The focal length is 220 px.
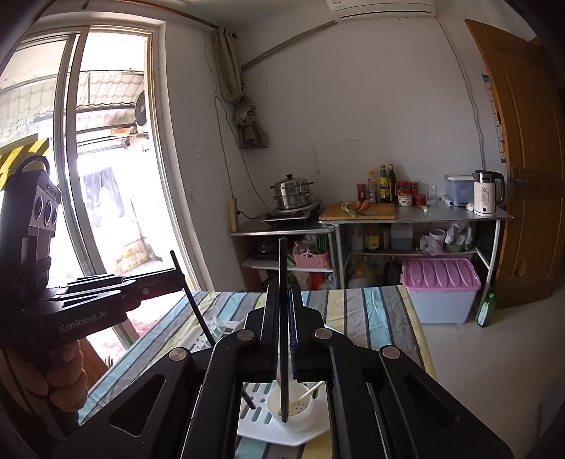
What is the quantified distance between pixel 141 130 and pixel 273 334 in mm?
2645

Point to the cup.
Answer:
(291, 410)

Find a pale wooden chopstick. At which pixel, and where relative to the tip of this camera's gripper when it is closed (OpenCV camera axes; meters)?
[313,388], offset (0.044, 0.176, 0.119)

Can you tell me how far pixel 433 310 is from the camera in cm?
103.2

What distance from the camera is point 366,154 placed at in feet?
4.51

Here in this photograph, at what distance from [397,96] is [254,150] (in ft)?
3.98

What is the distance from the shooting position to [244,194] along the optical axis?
5.387 feet

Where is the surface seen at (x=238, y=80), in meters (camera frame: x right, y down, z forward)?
(-0.323, -1.187, 1.319)

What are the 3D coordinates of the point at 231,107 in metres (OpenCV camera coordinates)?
(-0.393, -1.020, 1.473)

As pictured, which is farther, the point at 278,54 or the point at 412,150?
the point at 278,54

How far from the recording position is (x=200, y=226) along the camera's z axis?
1.29 meters

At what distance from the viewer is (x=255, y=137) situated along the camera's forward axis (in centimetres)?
159.4

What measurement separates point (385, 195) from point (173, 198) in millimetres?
1382

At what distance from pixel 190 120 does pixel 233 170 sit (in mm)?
505

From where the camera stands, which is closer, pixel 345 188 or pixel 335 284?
pixel 335 284

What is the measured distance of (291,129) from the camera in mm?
1538

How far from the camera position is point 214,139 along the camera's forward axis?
1355 millimetres

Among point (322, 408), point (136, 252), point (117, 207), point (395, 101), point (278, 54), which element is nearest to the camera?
point (322, 408)

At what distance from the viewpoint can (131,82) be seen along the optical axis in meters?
1.65
